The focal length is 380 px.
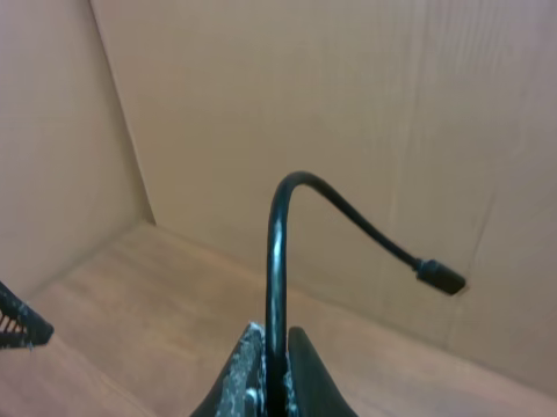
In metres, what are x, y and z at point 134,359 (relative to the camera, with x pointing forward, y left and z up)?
(0.754, 0.289, -0.303)

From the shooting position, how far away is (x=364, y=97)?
0.552 metres

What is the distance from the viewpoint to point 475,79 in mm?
458

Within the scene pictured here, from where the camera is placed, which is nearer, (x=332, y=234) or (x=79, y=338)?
(x=332, y=234)

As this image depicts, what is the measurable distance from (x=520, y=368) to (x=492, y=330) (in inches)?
3.46

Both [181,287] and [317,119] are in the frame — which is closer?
[317,119]

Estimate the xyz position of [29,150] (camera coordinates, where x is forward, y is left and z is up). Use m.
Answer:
(0.838, 0.554, 0.131)

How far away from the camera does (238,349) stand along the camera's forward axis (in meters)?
0.077

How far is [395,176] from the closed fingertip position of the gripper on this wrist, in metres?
0.535

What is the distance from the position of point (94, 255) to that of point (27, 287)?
17.1 cm

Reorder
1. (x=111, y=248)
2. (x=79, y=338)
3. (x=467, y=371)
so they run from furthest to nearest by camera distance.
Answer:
(x=111, y=248)
(x=79, y=338)
(x=467, y=371)

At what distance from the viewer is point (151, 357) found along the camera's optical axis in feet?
2.480

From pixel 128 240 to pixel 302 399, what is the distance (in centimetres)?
110.4

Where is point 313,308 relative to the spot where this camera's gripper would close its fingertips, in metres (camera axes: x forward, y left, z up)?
(0.728, -0.077, -0.185)

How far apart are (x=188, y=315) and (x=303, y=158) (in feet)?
1.438

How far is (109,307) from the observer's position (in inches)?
34.40

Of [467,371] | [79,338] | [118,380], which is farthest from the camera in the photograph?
[79,338]

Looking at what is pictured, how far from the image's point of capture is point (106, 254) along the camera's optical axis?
103.5cm

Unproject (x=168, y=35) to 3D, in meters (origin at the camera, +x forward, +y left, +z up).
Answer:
(0.704, 0.206, 0.326)

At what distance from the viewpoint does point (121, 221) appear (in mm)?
1100

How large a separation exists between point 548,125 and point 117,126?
36.71 inches

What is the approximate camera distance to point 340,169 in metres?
0.643

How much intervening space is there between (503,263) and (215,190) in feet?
1.931

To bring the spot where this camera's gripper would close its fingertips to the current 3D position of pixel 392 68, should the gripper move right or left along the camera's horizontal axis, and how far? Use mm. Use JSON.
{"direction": "right", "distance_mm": 155}

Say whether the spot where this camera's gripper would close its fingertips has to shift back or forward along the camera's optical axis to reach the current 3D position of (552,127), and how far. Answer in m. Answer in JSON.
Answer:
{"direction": "forward", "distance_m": 0.343}

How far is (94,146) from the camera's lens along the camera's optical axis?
3.147 ft

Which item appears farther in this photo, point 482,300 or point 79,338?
point 79,338
